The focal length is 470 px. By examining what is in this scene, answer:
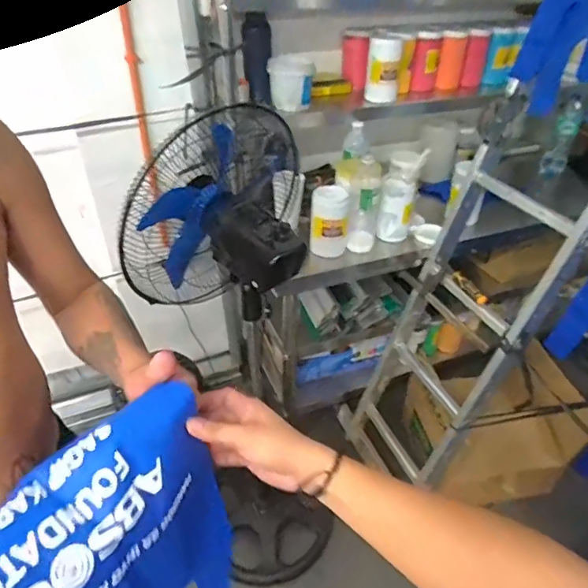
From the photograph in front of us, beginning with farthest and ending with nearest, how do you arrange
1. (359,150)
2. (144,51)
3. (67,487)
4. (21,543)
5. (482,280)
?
(482,280)
(359,150)
(144,51)
(67,487)
(21,543)

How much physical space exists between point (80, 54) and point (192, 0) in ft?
1.121

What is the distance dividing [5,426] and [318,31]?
58.61 inches

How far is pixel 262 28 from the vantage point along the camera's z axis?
4.296 ft

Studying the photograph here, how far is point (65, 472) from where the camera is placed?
38.8 cm

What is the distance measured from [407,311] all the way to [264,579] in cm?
89.6

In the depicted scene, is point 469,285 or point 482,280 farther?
point 482,280

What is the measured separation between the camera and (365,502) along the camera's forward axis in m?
0.414

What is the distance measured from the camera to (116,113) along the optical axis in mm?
1293

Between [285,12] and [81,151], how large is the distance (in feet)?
2.622

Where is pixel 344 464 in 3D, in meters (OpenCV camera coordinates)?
(0.047, 0.157, 0.435)

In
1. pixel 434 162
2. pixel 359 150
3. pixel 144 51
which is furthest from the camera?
pixel 434 162

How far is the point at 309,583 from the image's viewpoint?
1.347 m

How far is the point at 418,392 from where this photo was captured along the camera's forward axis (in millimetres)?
1671

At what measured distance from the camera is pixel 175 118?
1.285 meters

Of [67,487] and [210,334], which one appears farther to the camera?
[210,334]

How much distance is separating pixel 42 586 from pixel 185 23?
1175mm

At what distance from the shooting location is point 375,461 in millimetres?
1652

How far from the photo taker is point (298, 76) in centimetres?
125.6

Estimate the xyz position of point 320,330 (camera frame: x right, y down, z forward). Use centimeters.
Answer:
(8.5, 11.9, 153.2)

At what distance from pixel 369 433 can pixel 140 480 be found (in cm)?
135.9

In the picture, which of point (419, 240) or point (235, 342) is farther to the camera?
point (235, 342)

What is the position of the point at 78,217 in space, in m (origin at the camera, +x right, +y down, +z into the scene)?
(-0.663, -0.234, 1.455)
